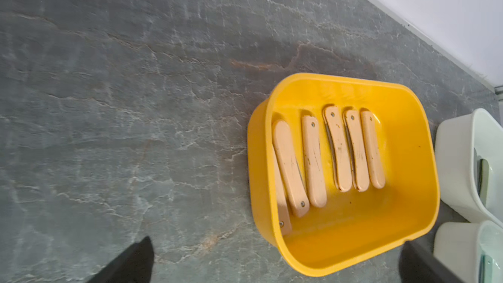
To line the gripper up with the yellow tub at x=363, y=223, it needs to move twelve centimetres right.
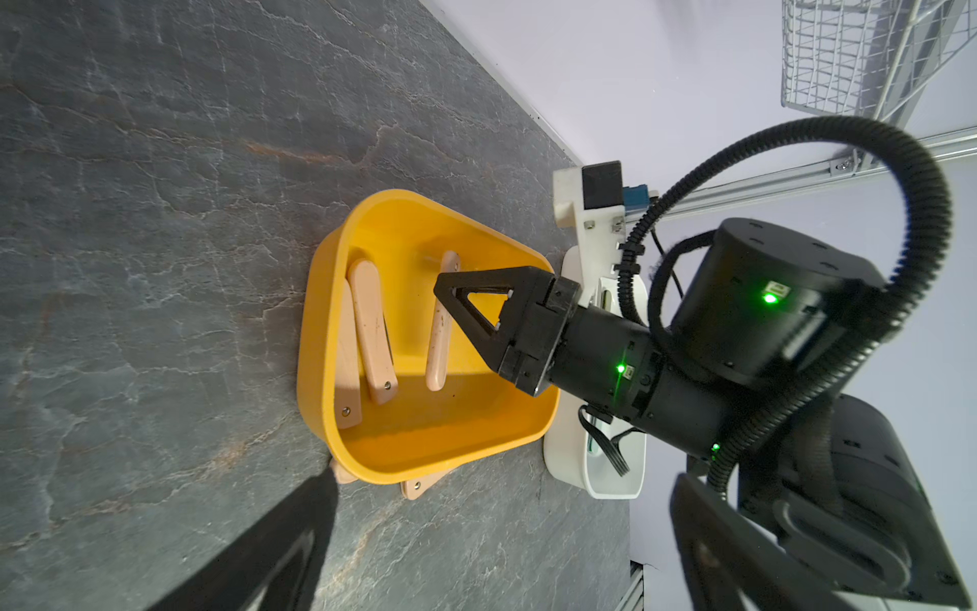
To line the gripper up with the yellow tub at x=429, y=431, it needs to move five centimetres left.
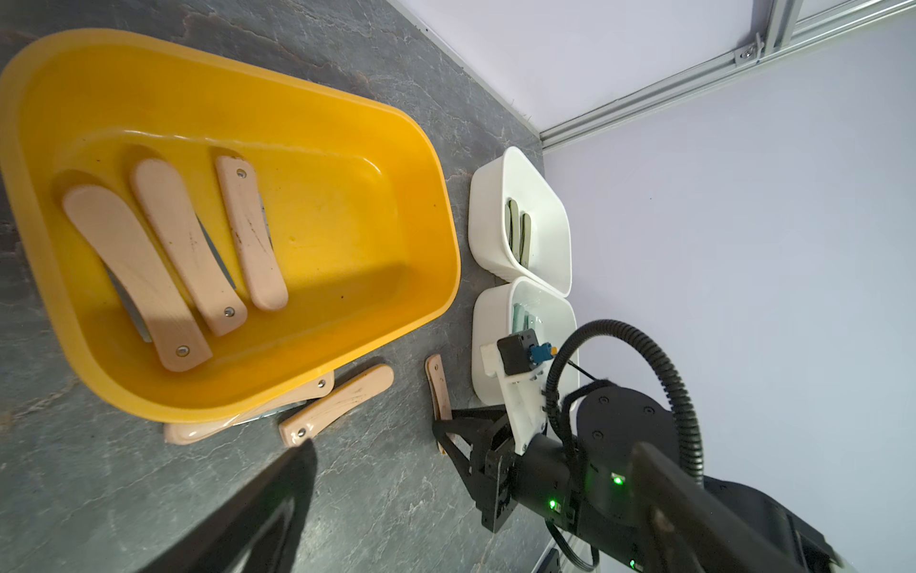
To line the gripper up with the yellow tub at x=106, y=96, it needs to move seventeen centimetres left.
